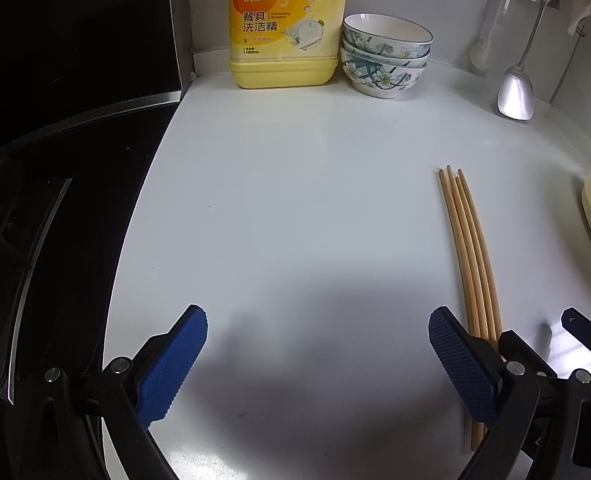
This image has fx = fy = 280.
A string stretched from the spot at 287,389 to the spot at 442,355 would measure 83 millimeters.
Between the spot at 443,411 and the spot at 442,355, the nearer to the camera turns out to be the spot at 442,355.
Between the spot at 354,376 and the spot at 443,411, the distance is 61 millimeters.
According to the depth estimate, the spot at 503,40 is 286 millimeters from the camera.
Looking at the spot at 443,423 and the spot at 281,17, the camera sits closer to the spot at 443,423.
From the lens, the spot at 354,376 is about 139 millimeters away.
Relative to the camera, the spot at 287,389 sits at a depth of 135 millimeters.
